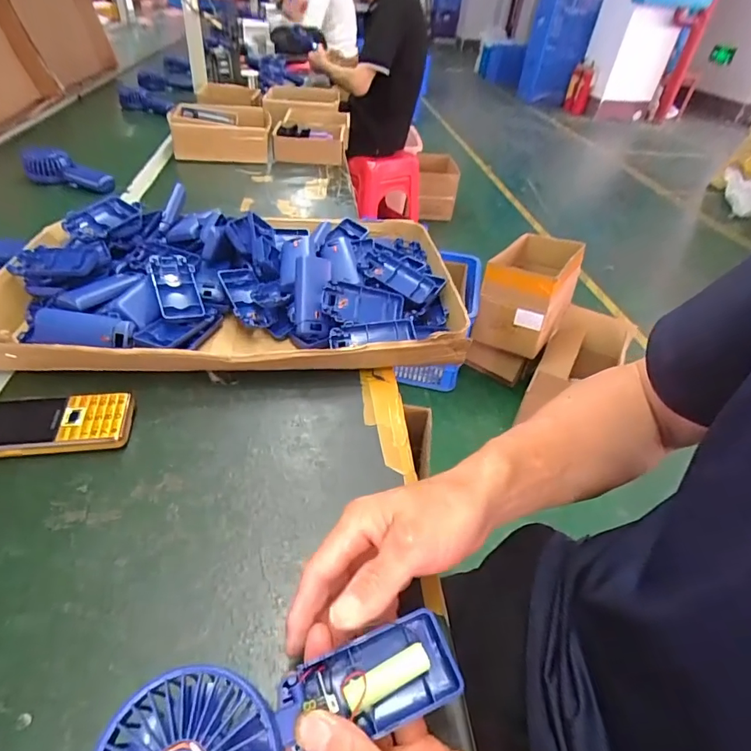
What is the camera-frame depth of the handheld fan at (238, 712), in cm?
23.0
